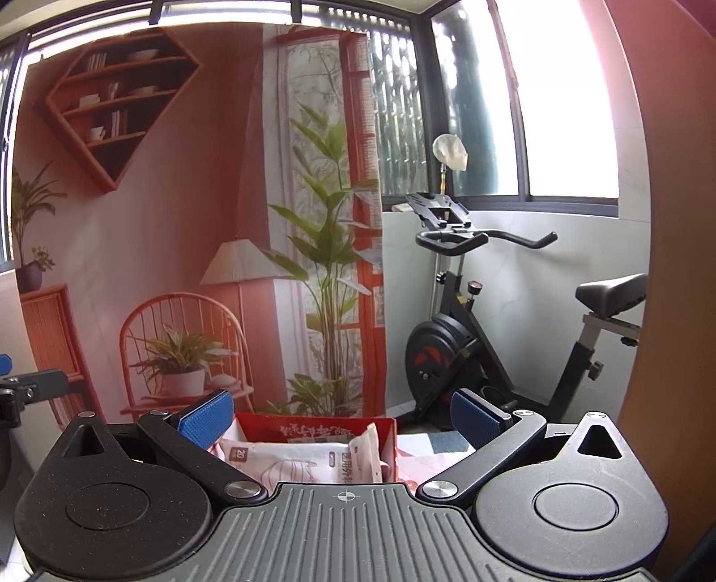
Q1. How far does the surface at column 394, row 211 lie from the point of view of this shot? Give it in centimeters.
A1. 150.4 centimeters

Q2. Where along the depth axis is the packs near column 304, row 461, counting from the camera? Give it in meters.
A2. 0.486 meters

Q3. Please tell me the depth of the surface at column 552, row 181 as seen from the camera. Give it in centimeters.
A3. 112.9 centimeters

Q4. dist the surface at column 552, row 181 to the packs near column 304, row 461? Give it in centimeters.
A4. 139.0 centimeters

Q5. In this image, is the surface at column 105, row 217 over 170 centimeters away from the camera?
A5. no

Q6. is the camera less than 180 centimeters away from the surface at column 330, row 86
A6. yes

